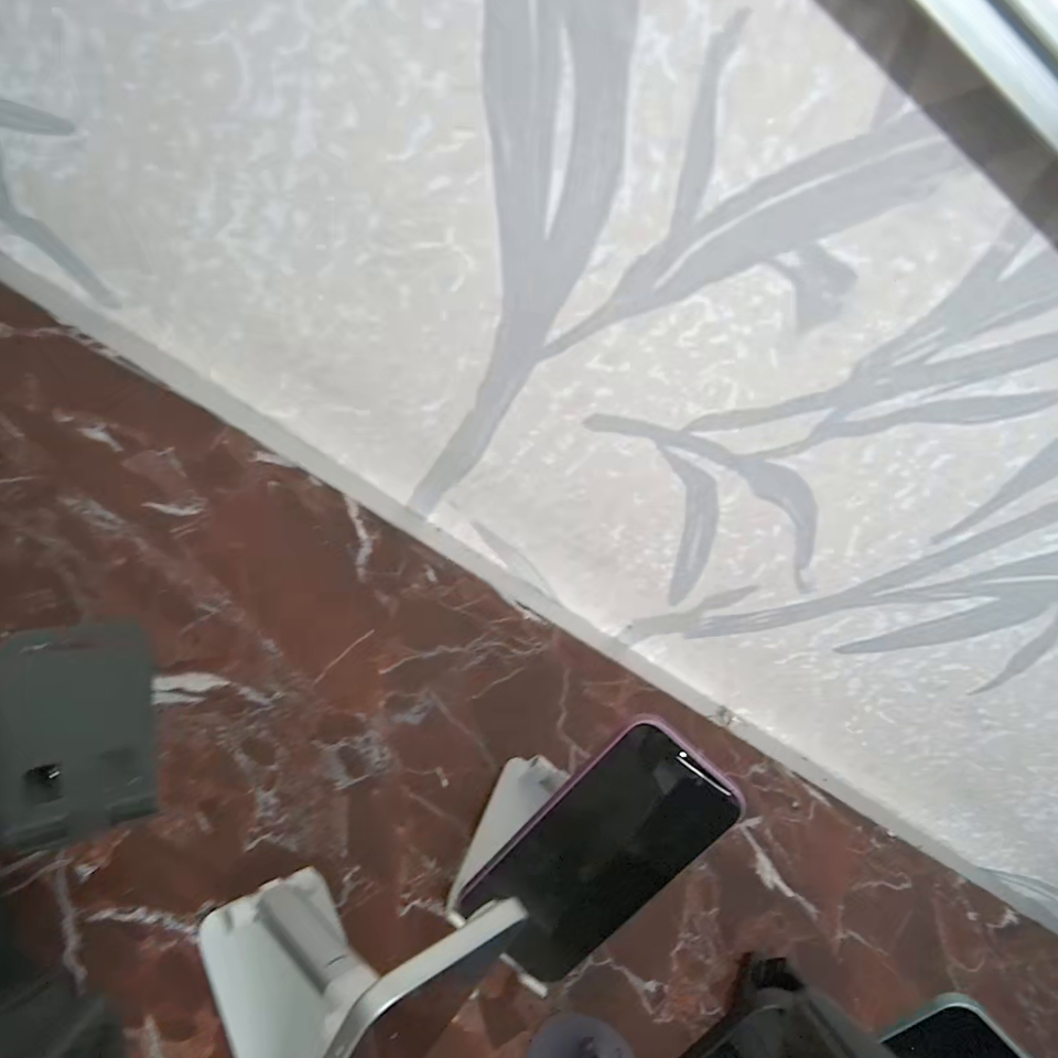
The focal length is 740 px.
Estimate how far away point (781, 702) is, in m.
0.648
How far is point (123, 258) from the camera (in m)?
0.480
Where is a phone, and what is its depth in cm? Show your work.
Location: (637, 814)
Edges: (550, 799), (645, 903)
Span in the image = sqrt((645 - 550)^2 + (903 - 799)^2) = 141 px
Real span ≈ 7.2 cm
Depth = focal length * real span / span in the image = 740 * 7.2 / 141 = 37.8 cm
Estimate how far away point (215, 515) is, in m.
0.461
